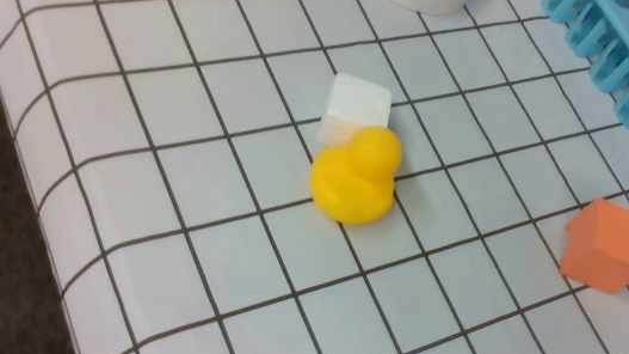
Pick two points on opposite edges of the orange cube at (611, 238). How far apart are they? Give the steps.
Real span ~ 5.0 cm
Edge pixels: (591, 286), (625, 207)
Span in the image = sqrt((625 - 591)**2 + (286 - 207)**2) = 86 px
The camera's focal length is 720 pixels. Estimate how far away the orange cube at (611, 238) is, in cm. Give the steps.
Distance from the camera = focal length * real span / span in the image = 720 * 5.0 / 86 = 41.9 cm
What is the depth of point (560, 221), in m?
0.447
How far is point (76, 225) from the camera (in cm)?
35.3
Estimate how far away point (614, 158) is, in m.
0.486
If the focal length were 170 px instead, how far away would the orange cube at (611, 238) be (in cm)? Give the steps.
Distance from the camera = focal length * real span / span in the image = 170 * 5.0 / 86 = 9.9 cm
